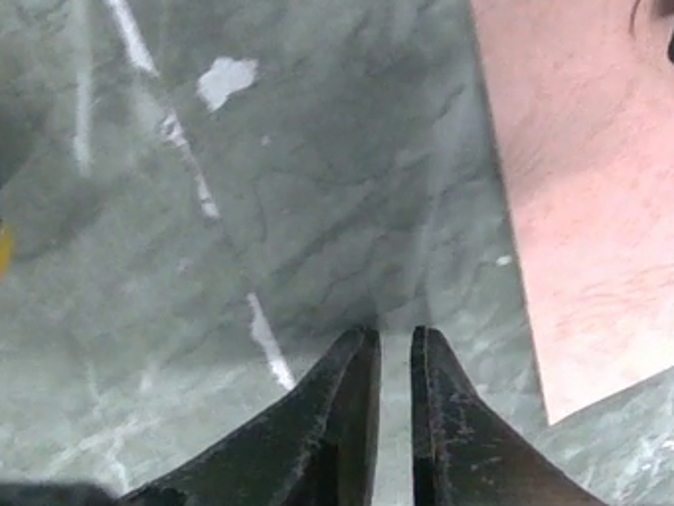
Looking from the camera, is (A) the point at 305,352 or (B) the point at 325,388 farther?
(A) the point at 305,352

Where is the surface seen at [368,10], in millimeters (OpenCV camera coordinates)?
(5, -33, 117)

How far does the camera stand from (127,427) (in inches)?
5.94

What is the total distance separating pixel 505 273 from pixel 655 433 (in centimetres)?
7.4

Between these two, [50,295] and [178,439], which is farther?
[178,439]

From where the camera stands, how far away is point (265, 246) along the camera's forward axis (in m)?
0.136

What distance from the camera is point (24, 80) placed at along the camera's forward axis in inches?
4.38

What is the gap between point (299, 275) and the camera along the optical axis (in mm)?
141

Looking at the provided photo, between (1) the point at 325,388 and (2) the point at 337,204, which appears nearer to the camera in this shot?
(1) the point at 325,388

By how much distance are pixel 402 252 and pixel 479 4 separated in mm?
44

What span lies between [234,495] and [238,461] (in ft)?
0.036

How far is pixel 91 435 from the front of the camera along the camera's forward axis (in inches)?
5.90

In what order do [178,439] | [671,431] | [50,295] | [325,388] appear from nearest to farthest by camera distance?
[325,388]
[50,295]
[178,439]
[671,431]

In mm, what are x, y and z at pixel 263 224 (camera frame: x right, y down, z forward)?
(-11, -4, 133)

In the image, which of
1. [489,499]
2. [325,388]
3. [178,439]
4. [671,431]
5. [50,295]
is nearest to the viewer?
[489,499]

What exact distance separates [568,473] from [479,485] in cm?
12.7

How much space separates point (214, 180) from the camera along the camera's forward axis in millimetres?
127

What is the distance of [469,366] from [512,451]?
0.252 ft

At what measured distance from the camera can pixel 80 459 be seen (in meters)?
0.152

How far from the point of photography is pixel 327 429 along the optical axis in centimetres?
9.6

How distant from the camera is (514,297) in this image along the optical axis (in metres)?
0.156

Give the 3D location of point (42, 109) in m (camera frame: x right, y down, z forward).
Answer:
(-0.038, -0.019, 0.114)

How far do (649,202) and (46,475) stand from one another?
0.116 metres
